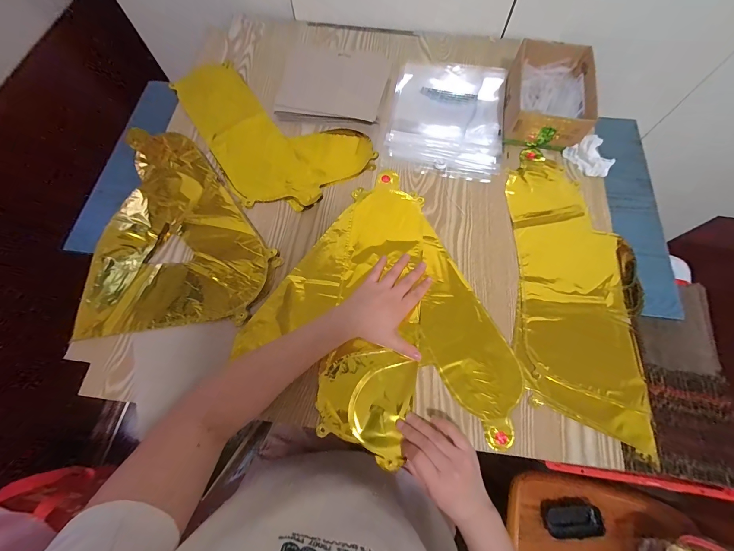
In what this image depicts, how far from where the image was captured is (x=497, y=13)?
667 millimetres

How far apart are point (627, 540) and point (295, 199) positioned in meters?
0.99

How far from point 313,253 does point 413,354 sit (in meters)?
0.22

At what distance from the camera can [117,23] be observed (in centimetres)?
84.3

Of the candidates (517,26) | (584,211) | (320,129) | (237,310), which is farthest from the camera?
(517,26)

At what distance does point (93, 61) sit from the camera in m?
0.82

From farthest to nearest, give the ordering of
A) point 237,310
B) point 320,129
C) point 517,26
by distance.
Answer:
point 517,26 → point 320,129 → point 237,310

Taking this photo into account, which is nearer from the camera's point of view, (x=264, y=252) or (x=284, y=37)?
(x=264, y=252)

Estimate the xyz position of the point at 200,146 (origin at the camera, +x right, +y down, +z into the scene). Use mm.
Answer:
(-307, -237, 569)

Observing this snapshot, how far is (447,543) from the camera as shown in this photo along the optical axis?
443 mm

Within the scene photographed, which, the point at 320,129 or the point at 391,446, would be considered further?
the point at 320,129

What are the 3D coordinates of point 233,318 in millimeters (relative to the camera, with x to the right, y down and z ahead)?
(-196, 63, 455)

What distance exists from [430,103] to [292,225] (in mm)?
367

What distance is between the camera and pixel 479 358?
427 millimetres

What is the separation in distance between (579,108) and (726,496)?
78.3 centimetres

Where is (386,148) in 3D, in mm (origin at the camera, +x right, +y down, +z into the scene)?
(36, -232, 565)

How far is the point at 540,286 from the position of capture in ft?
1.53

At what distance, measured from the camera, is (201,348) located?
447 mm

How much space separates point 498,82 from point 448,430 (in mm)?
661

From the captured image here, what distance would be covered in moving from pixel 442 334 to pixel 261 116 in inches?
20.44

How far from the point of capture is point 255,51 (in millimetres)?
670

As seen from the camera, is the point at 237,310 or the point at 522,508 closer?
the point at 237,310

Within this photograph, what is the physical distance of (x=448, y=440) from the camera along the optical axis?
0.38m
